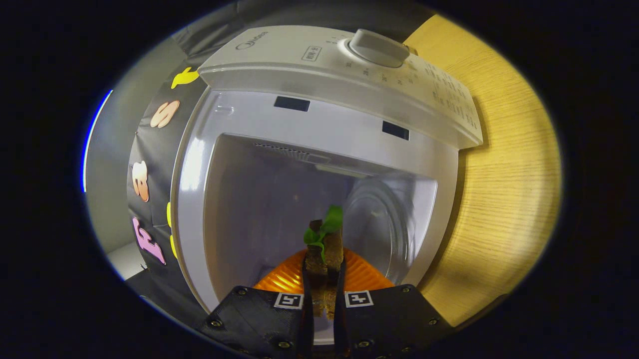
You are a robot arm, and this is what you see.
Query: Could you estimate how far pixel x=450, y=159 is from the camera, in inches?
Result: 5.3
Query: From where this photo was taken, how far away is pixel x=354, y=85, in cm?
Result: 8.5
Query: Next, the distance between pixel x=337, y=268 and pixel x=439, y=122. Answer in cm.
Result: 15.5
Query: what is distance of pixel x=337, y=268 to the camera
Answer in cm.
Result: 10.1
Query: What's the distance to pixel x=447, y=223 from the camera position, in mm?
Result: 143
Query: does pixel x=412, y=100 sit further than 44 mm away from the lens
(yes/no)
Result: yes
